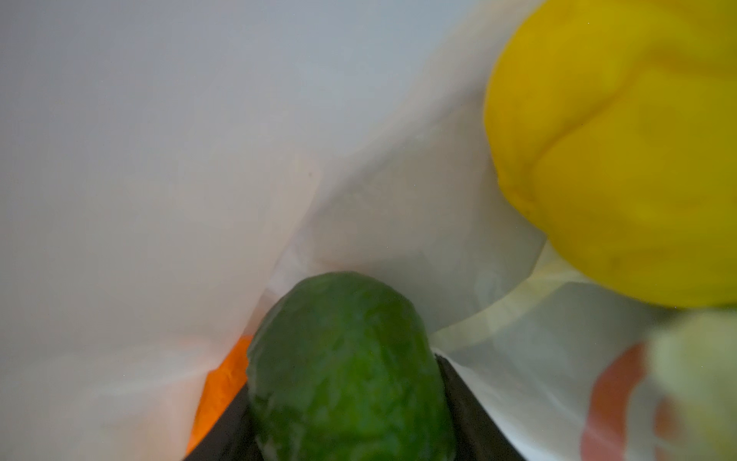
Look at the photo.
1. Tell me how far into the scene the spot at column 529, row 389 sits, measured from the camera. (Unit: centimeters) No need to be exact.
10 cm.
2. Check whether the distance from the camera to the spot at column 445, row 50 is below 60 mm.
Nope.
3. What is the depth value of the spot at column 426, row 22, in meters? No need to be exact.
0.10 m.
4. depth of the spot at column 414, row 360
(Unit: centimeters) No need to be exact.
7 cm.
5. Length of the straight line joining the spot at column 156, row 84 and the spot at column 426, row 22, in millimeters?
155 mm.
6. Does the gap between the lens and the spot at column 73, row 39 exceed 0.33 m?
Nope.
